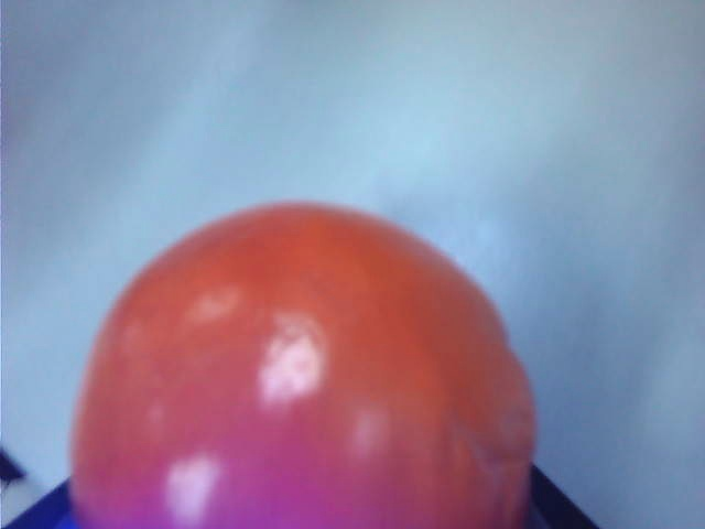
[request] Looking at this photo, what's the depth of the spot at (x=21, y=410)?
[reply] Estimated at 15.3 cm.
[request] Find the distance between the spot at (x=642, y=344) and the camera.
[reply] 11.9 cm or so.
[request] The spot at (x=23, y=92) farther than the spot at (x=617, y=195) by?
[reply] About 6.1 cm further away.
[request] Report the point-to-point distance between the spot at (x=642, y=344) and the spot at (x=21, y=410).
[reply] Roughly 17.6 cm in a straight line.
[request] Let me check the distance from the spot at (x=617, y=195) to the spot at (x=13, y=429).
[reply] Roughly 18.6 cm.
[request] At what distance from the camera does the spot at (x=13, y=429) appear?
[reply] The camera is 15.2 cm from the spot at (x=13, y=429).
